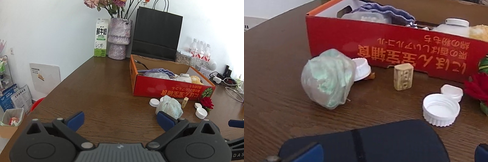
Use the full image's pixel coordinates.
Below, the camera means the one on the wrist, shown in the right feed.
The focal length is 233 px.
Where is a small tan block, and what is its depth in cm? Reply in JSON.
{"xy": [403, 77], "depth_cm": 29.3}
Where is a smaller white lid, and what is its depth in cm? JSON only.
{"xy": [452, 92], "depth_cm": 28.7}
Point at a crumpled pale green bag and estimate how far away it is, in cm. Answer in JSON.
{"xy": [328, 80], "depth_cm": 24.2}
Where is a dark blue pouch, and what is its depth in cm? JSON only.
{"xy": [380, 155], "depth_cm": 17.6}
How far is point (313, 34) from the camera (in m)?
0.336
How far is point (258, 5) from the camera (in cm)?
95.4
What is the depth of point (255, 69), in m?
0.323
